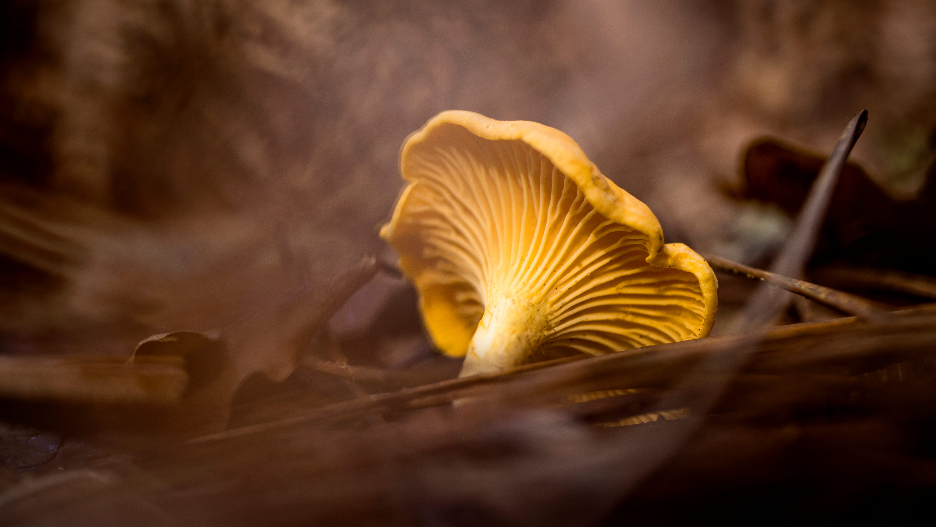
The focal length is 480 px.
- Give me the depth of the dark pointed stick at 801,231. Round it. Don't use digits.
- Two inches.
- 5.7 inches — is the mushroom stem at 504,336 closer than that to the camera?
- Yes.
- Could you estimate how far the chanterelle mushroom at 535,248 is from the camera? Round it. Don't use digits.
- Three inches.
- How far from the camera would you say point 120,20 is? Round it. Don't use digits.
- Three inches.
- What's the z-distance of point 218,69 from the camera? Round it. Don't use digits.
- Three inches.
- Check whether the distance from the camera to point 295,19 exceeds 2 inches.
- Yes.
- i need the depth for point 532,248
Round it. Don't use digits.
- Three inches.
